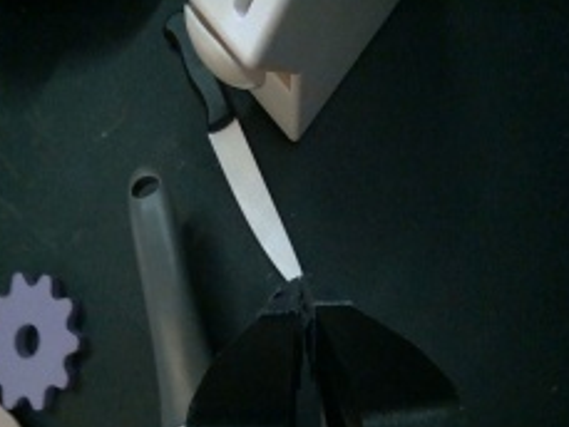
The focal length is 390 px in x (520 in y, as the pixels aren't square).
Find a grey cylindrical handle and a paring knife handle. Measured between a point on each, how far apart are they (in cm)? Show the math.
Grey cylindrical handle: pixel (182, 353), depth: about 17.3 cm
Paring knife handle: pixel (219, 110), depth: about 20.5 cm
Gap across the image: about 9.0 cm
Depth gap = 20.5 - 17.3 = 3.2 cm
Straight-line distance = sqrt(gap across the image^2 + depth gap^2) = sqrt(9.0^2 + 3.2^2) = 9.6 cm
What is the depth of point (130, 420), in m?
0.194
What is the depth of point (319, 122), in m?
0.206
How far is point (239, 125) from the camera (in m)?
0.206
